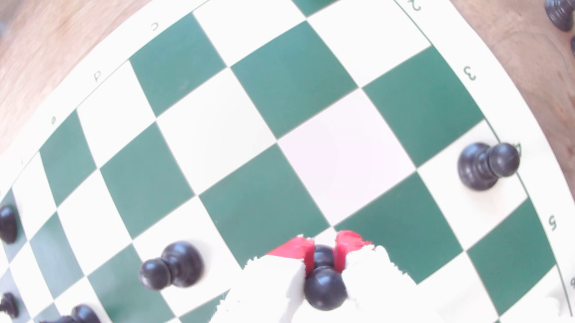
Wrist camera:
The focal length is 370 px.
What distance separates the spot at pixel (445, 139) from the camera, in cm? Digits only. 13.1
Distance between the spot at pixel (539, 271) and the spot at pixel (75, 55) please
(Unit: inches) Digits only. 9.9
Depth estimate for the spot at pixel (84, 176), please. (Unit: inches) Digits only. 5.7
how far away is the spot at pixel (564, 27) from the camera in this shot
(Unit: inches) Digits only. 4.9
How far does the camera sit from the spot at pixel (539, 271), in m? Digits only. 0.120
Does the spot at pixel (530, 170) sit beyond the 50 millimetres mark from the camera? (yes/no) Yes
